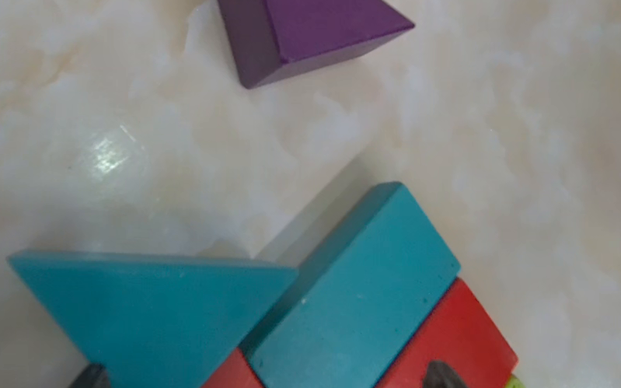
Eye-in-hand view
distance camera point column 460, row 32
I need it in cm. Roughly 18.0 centimetres from the viewpoint.
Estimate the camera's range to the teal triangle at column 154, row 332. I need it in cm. The camera is 10.4 centimetres from the teal triangle at column 154, row 332.
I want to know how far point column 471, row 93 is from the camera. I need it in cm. I'd estimate 18.1 centimetres.
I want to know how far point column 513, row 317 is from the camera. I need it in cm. Depth: 18.4 centimetres.
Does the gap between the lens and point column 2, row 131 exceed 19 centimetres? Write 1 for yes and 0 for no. 0
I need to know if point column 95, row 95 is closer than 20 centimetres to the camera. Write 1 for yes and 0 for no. 1
